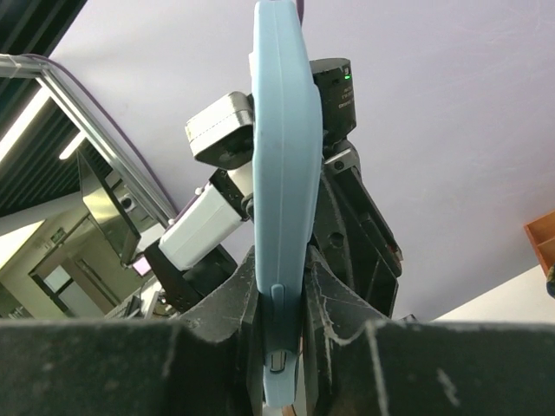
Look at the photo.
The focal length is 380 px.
Question: How much distance separates the camera from pixel (459, 179), in centimeters?
Answer: 68

Question: Tell me how far into the scene pixel (14, 165) sits, measured from the camera. [centimeters]
Answer: 360

Question: What is the Euclidean distance between pixel (55, 134) and pixel (138, 119), in centimeters?
Answer: 340

Question: Seen from the camera, which is farther off, pixel (138, 119) or pixel (532, 128)?
Answer: pixel (138, 119)

Question: Pixel (55, 134) is how far from the camera, in centimeters?
Answer: 364

Question: Less than 200 cm between the lens and pixel (192, 68)?
Answer: yep

